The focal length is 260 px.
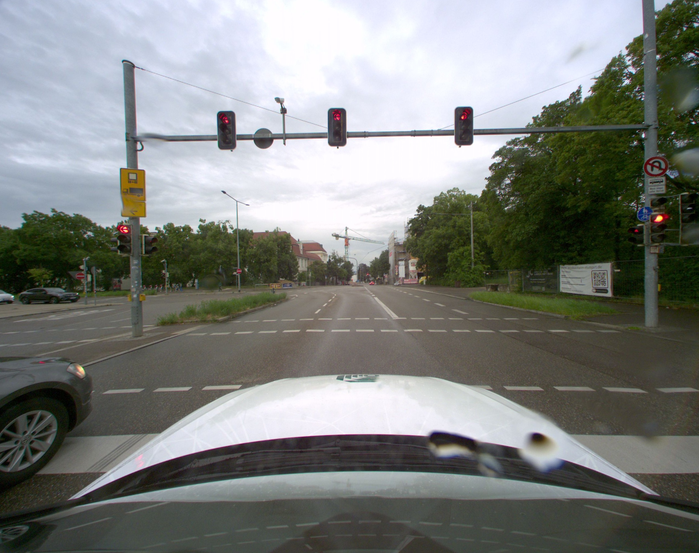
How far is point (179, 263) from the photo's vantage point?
56.7 meters

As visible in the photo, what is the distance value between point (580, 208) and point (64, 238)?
61848 millimetres

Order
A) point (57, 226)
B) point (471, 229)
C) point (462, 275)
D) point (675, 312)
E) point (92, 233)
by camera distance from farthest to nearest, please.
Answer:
point (92, 233), point (57, 226), point (471, 229), point (462, 275), point (675, 312)

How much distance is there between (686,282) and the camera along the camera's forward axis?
10.5m

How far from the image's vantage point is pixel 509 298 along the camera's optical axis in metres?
14.0

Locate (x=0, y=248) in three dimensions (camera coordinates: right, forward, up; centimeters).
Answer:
(-5413, 4000, 393)

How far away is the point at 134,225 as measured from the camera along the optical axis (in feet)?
193

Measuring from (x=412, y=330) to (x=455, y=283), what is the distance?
2952 centimetres

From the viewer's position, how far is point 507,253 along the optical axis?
20091mm

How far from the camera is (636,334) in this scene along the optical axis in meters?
6.93

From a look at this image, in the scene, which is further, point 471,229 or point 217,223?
point 217,223

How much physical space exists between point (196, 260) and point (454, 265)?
4605 cm

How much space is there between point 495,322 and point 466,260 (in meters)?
27.2

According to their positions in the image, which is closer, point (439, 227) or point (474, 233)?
point (474, 233)

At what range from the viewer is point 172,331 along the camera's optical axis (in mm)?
8244

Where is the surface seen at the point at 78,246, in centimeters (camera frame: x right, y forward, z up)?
(-4675, 4428, 468)

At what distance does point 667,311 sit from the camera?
9638 millimetres

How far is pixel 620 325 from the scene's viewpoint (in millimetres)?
8023

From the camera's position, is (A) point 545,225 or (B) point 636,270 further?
(A) point 545,225

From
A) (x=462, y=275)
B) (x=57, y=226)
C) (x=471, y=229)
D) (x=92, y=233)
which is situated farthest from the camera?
(x=92, y=233)

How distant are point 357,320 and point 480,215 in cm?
3504

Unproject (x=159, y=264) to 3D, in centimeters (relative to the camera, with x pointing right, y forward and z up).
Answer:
(-3668, 4925, 199)

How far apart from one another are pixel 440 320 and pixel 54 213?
60746 millimetres
